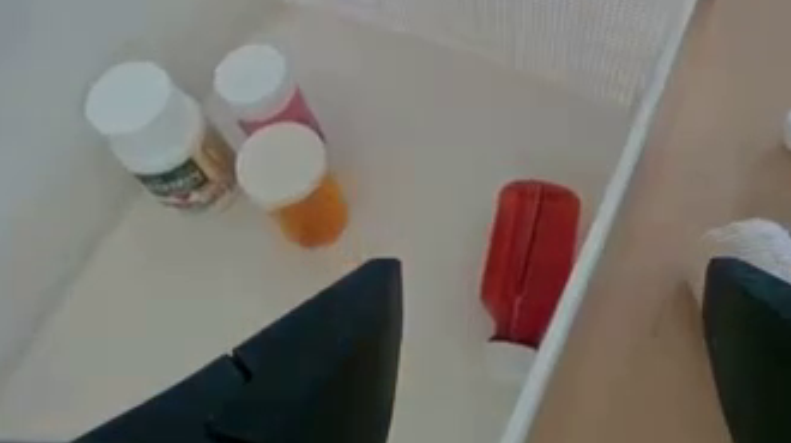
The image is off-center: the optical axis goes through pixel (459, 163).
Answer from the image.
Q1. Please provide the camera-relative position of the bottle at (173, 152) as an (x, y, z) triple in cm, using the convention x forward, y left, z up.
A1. (39.9, 14.7, 0.6)

